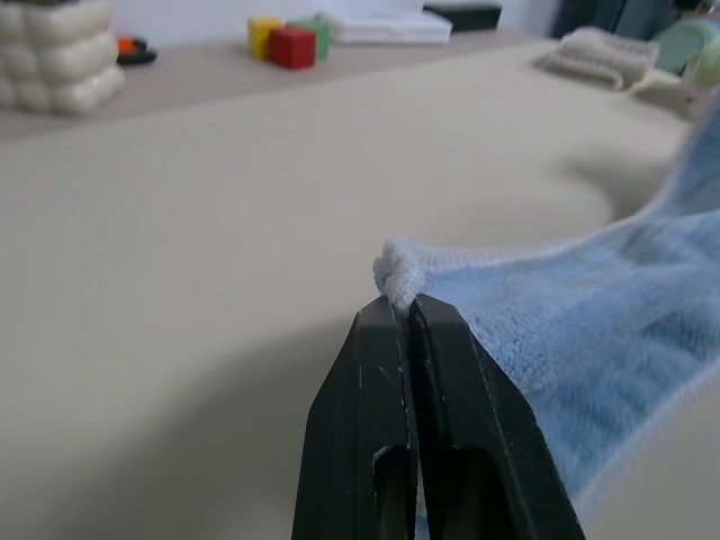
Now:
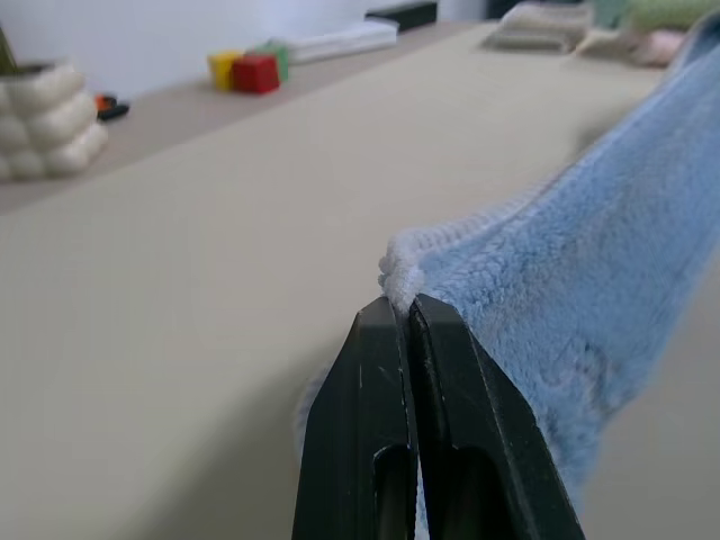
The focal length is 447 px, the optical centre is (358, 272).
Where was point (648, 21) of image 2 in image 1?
[711, 76]
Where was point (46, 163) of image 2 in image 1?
[52, 98]
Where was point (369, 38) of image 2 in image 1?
[420, 32]
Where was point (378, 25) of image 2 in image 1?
[432, 20]
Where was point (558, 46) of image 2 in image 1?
[613, 81]
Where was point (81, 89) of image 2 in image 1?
[104, 29]
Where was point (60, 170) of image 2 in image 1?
[66, 107]
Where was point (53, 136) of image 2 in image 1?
[64, 72]
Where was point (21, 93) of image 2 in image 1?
[37, 23]
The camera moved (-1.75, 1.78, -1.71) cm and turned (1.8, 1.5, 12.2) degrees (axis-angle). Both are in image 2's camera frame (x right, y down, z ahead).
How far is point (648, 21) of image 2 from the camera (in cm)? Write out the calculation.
In image 1: (711, 76)
Lens distortion: small
Without the rotation = (711, 76) rotated by (-1.8, -1.5, -12.2) degrees = (641, 30)
Parallax in y = 30 - 21 = 9 px, too small to triangulate
Estimated depth ~ 54.5 cm
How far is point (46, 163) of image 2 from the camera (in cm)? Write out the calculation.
In image 1: (52, 98)
Lens distortion: small
Without the rotation = (52, 98) rotated by (-1.8, -1.5, -12.2) degrees = (9, 181)
Parallax in x = 9 - 46 = -37 px
Pixels from centre = 9 - 358 = -349 px
Depth = (focal length * move right - pixels from centre * move ahead) / parallax = (447 * (-1.75) - (-349) * (-1.71)) / (-37) = (-782.25 - 596.79) / (-37) = -1379.04 / (-37) = 37.3 cm
